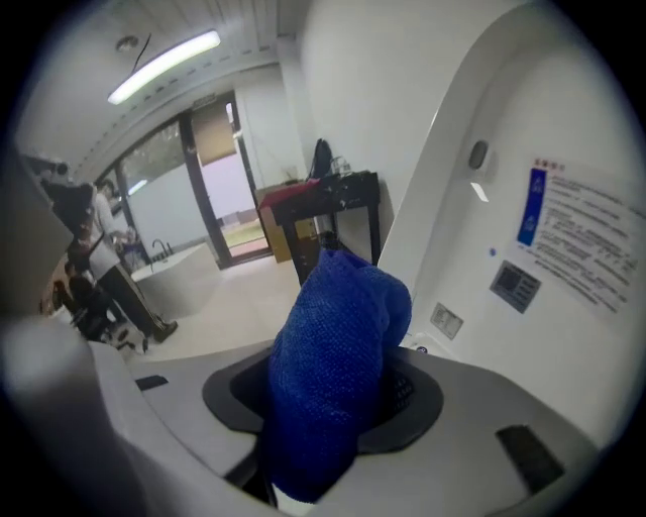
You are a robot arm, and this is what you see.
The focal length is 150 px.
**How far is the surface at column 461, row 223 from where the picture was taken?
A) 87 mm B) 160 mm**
B)

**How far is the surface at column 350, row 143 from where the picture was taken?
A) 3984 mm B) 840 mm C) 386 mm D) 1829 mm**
B)

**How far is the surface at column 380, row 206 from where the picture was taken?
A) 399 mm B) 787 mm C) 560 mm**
B)

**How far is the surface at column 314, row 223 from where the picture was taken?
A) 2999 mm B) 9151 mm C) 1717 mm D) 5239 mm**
C)

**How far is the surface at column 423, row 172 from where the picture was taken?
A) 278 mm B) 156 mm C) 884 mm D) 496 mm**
B)

